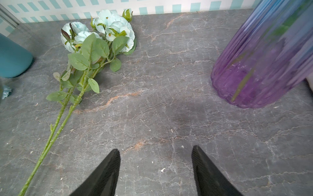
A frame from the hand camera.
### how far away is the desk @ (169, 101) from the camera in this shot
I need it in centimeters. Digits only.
23.1

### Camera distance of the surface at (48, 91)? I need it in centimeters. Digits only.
29.8

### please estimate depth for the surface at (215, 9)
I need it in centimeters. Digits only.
36.6

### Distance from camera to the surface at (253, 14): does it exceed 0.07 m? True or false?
True.

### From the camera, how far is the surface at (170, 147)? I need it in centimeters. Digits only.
19.3

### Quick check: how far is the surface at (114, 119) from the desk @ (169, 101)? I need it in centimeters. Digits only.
12.0

